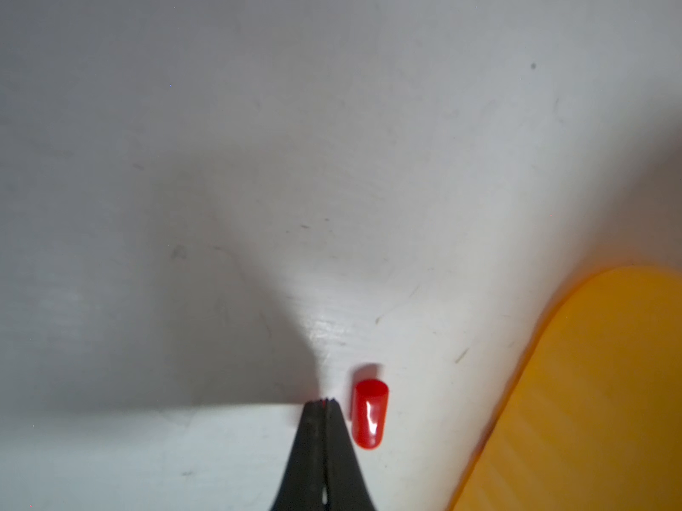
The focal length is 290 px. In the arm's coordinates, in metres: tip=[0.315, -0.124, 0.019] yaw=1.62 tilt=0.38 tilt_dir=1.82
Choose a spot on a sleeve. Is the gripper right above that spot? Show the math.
Sleeve: at (370, 414)
Spot straight below the gripper: (316, 395)
Offset right in the image ≈ 0.018 m
Offset up in the image ≈ -0.007 m
Image right, in the arm's axes = (cos(yaw), sin(yaw)) = (cos(1.62), sin(1.62)) = (-0.049, 0.999)
Image up, in the arm's axes = (-sin(yaw), cos(yaw)) = (-0.999, -0.049)
Move = offset right * image right + offset up * image up = 0.018 * (-0.049, 0.999) + (-0.007) * (-0.999, -0.049) = (0.006, 0.018) m
New position = tip + move = (0.315, -0.124) + (0.006, 0.018) = (0.321, -0.106) m
Distance to move = sqrt(0.006^2 + 0.018^2) = 0.019 m
Lined up (within 0.02 m)? 0.019 < 0.02, so yes
